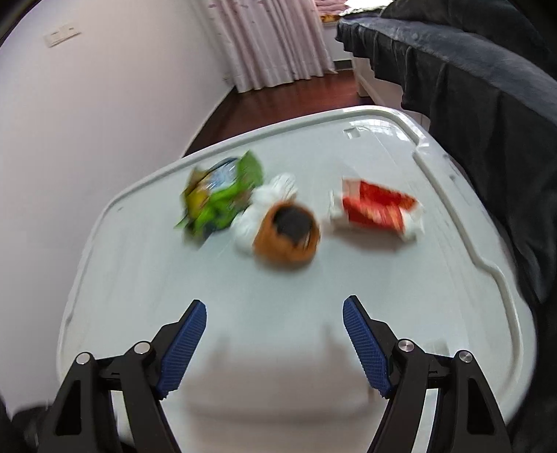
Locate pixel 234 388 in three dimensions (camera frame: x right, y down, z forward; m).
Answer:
(-0.034, 0.125, 0.139)

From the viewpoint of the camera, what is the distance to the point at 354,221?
17.0 centimetres

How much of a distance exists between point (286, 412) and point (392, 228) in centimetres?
15.5

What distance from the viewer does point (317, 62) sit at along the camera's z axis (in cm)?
140.1

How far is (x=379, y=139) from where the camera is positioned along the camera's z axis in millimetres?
263

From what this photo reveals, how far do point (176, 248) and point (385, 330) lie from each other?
246mm

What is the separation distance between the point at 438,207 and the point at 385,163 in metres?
0.08

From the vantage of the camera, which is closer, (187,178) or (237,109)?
(187,178)

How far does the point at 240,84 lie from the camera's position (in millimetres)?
1603

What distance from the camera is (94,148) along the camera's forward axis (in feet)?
1.82

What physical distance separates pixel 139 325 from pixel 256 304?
0.486ft

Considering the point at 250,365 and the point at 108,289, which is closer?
the point at 250,365

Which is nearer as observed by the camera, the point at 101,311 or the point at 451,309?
the point at 451,309

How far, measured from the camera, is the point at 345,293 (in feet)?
0.54

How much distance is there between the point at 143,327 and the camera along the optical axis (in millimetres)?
199

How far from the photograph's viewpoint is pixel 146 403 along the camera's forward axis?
40 mm

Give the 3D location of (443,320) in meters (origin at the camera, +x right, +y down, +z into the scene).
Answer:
(0.123, 0.066, 0.123)

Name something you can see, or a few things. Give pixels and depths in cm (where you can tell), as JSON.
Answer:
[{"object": "crumpled white tissue", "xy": [269, 199]}, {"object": "green wrapper", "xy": [222, 196], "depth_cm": 22.5}, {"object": "red wrapper", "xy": [377, 210], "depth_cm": 15.8}, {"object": "white worktop", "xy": [236, 284], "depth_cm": 20.0}]
